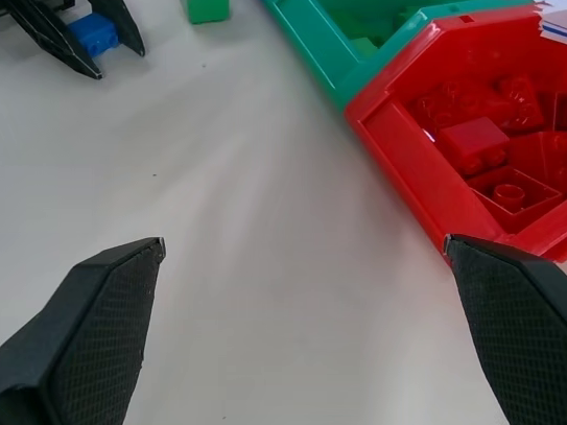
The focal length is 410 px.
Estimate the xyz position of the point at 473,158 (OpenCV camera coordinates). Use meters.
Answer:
(0.091, -0.026, 0.197)

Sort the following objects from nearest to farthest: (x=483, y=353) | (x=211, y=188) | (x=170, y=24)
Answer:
1. (x=483, y=353)
2. (x=211, y=188)
3. (x=170, y=24)

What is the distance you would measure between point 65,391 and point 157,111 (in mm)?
218

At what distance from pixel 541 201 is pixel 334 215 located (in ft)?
0.327

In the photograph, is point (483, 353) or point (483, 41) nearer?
point (483, 353)

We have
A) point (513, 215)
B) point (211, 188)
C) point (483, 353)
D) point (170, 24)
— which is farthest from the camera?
point (170, 24)

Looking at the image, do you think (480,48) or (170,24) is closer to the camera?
(480,48)

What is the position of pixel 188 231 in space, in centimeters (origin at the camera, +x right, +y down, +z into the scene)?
(-4.8, 1.0, 21.2)

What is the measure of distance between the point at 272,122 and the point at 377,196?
0.080 meters

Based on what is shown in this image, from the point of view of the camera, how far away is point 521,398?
71mm

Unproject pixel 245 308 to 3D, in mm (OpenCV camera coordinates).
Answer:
(-17, 45, 193)

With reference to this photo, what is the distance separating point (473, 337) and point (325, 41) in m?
0.209

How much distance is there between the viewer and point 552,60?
25.7cm

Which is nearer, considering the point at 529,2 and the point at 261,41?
the point at 529,2

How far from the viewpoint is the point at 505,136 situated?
20.4 cm

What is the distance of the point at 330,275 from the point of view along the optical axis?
20.8 cm

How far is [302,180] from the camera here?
0.777ft

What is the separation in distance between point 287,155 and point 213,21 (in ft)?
0.441

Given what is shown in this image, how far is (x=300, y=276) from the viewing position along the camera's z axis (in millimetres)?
205

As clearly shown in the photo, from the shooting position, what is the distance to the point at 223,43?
0.294 meters

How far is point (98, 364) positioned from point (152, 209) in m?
0.156

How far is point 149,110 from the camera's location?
0.829 ft

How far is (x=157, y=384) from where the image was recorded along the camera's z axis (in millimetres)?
167
